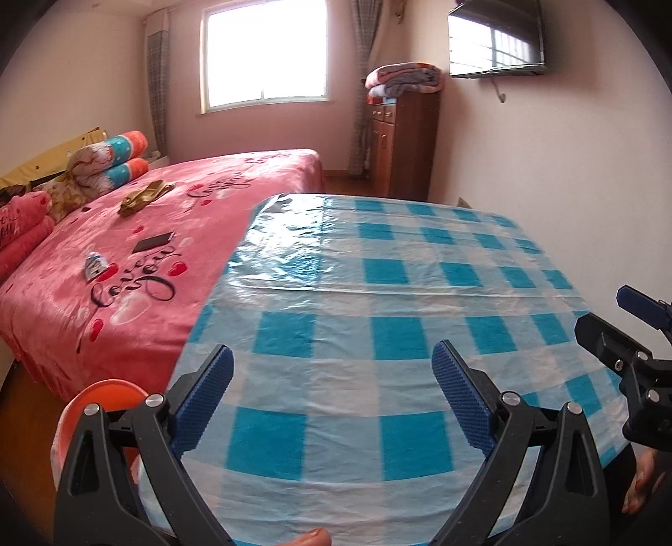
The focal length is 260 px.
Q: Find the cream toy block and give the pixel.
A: I can't find the cream toy block in this picture.
Q: Measure the pink bed located at (x=139, y=294) to pixel (x=410, y=306), straight line.
A: 51.1 centimetres
Q: How far back from the lens is the dark phone?
A: 61.5 centimetres
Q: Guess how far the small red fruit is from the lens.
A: I'd need a view that shows the small red fruit, and this one doesn't.
Q: closest to cam between pixel (x=269, y=408) and pixel (x=167, y=155)?
A: pixel (x=269, y=408)
Q: Tell me which of pixel (x=202, y=181) and pixel (x=387, y=245) sits nearer to the lens.
A: pixel (x=387, y=245)
